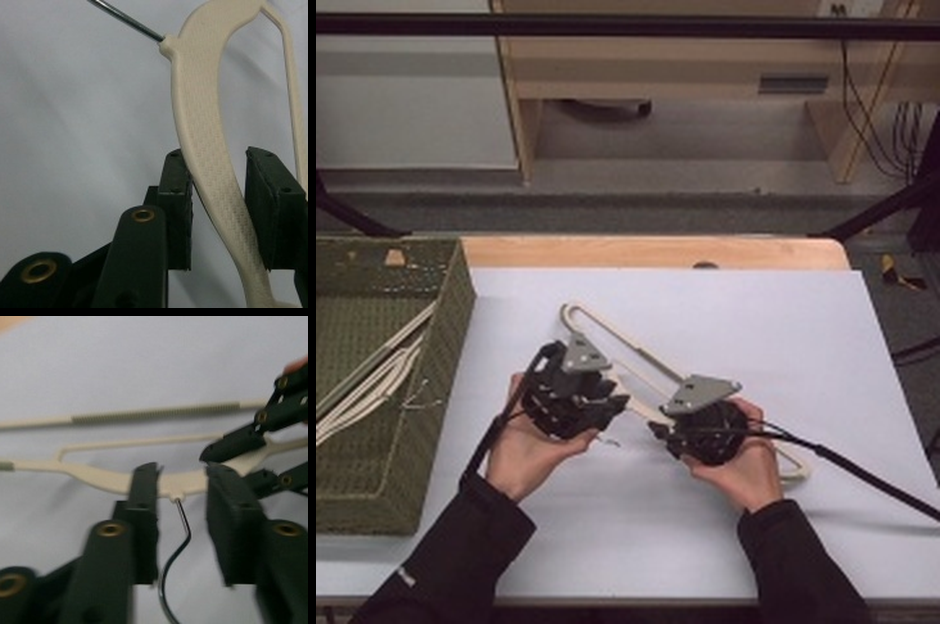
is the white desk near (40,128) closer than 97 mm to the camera nope
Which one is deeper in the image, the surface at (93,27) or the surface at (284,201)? The farther one is the surface at (93,27).
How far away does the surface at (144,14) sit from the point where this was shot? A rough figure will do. It's about 202 mm away.
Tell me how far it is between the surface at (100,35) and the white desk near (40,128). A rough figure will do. They're about 78 mm apart.
